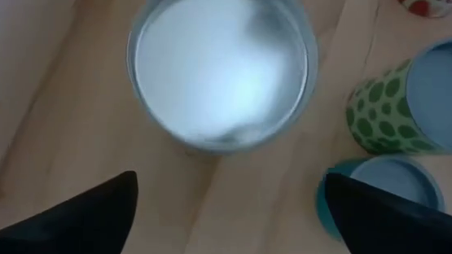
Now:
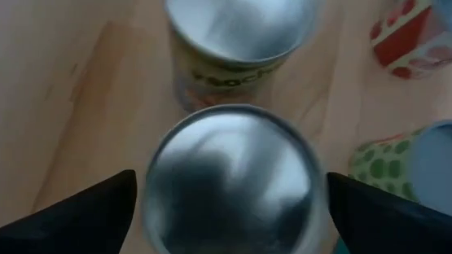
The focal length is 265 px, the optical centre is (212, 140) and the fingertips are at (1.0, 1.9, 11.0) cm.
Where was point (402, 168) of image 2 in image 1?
[401, 86]
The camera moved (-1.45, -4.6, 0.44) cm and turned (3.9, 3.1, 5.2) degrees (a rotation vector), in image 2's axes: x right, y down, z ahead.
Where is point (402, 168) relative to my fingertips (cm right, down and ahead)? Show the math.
In image 1: (401, 86)
Lens distortion: small
Corrected for the turn = (401, 86) rotated by (-3.9, -3.1, -5.2) degrees = (373, 91)
Disparity in y = 91 − 168 = -77 px
Pixels from centre = 91 − 140 = -49 px
Depth = (focal length × move down − pixels from centre × move ahead) / disparity = (265 × (-4.6) − (-49) × 0.44) / (-77) = (-1219 − (-21.56)) / (-77) = -1197.44 / (-77) = 15.6 cm
Right of the camera ≈ 11.4 cm
Down from the camera ≈ 1.7 cm
From the fingertips = (right, down, depth) − fingertips = (11.4, 1.7, 15.6) − (1.0, 1.9, 11.0) = (10.4, -0.2, 4.6) cm
Between the fingers? no
